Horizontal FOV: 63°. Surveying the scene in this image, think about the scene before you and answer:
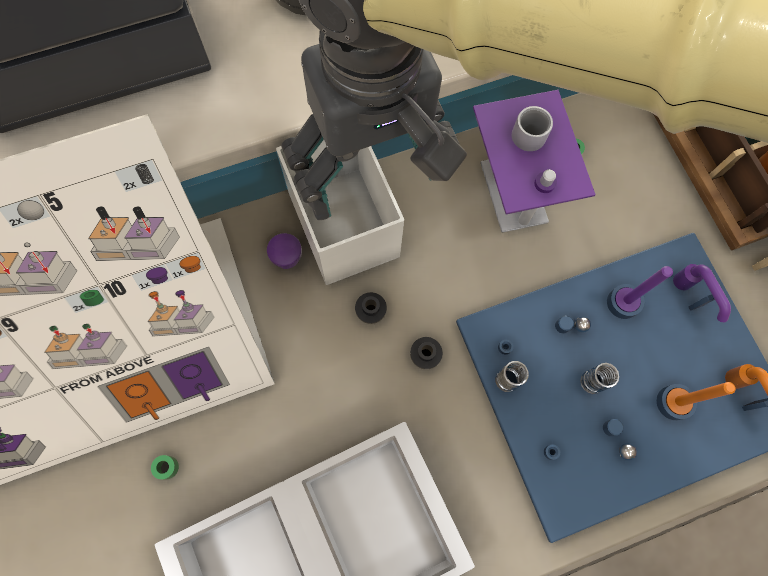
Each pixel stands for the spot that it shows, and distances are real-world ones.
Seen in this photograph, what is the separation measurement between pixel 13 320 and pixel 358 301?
30.7cm

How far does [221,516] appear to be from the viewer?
0.550 m

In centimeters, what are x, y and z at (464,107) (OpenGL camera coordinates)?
(10.2, 22.8, -80.1)

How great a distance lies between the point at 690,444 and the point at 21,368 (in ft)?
2.007

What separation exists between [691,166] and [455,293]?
0.300 meters

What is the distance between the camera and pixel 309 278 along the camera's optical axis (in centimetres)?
67.0

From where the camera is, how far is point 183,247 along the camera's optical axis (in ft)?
1.630

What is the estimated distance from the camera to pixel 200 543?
583 mm

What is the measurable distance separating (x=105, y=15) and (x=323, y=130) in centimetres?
23.8

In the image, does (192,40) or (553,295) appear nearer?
(192,40)

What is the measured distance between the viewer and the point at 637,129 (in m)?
0.730

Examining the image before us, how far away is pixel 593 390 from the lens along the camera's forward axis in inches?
24.18

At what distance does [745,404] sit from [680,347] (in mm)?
81

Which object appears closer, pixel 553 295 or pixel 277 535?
pixel 277 535

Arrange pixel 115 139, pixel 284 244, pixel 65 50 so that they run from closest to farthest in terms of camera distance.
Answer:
pixel 115 139, pixel 65 50, pixel 284 244

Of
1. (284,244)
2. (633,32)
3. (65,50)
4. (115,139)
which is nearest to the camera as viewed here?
(633,32)

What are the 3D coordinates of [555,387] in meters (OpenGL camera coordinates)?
(0.171, -0.099, -0.632)

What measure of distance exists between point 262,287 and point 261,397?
0.115 meters

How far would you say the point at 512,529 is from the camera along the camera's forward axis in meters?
0.600

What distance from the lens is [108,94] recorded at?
1.984 feet

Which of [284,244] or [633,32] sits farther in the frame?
[284,244]

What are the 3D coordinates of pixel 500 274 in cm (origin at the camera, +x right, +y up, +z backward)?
(12.4, 1.4, -67.5)

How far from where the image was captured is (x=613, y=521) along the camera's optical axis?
23.75 inches
